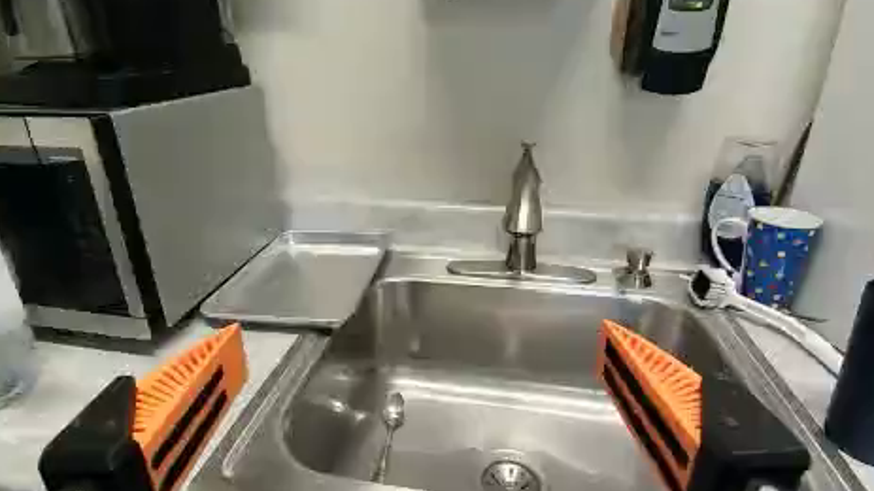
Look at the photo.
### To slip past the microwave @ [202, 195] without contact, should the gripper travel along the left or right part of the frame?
Right

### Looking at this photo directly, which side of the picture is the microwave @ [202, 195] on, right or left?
Left

